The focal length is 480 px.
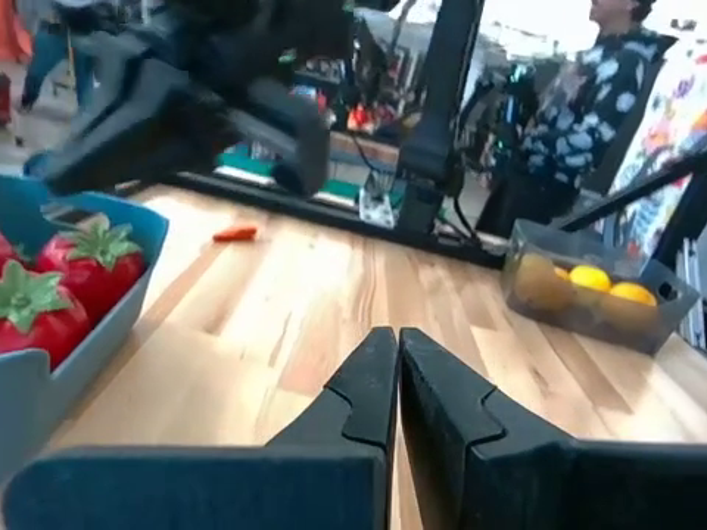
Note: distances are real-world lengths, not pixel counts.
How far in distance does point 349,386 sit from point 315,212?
0.612 meters

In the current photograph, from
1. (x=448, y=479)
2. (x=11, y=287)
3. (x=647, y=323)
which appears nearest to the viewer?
(x=448, y=479)

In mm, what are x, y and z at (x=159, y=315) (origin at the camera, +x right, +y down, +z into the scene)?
(-148, 39, 365)

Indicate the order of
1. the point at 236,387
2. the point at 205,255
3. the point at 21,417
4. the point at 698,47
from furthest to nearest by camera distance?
the point at 698,47 → the point at 205,255 → the point at 236,387 → the point at 21,417

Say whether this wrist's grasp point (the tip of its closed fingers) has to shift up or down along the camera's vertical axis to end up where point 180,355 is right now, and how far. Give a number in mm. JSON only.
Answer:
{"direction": "down", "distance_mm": 42}

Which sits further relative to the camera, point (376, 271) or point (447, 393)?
point (376, 271)

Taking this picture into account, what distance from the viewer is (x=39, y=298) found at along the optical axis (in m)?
0.234

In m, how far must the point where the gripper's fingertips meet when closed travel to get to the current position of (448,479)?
0.044

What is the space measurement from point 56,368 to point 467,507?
0.756 ft

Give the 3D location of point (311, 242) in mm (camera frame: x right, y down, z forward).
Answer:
(-53, -29, 601)

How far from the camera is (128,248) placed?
312 millimetres

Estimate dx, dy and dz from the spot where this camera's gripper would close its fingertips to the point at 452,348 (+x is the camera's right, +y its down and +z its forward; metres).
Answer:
(0.080, 0.056, 0.327)

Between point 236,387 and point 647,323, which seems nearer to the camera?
point 236,387

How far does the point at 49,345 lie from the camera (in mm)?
225

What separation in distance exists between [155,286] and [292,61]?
0.760 feet

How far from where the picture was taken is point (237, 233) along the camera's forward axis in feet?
1.777

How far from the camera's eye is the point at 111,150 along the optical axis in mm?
224

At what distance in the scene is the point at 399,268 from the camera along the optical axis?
597 millimetres

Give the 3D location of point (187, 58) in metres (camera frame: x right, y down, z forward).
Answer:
(-0.081, -0.102, 0.234)

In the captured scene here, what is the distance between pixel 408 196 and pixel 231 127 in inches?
18.47

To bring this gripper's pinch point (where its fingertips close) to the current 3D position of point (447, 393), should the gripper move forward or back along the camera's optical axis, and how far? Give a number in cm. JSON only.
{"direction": "back", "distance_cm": 3.8}

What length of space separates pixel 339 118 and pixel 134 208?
5.269ft

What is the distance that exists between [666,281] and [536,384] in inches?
11.73

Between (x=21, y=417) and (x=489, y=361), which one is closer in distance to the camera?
(x=21, y=417)

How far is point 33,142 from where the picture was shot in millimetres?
3675

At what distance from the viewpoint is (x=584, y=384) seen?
1.418 feet

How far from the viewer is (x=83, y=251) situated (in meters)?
0.298
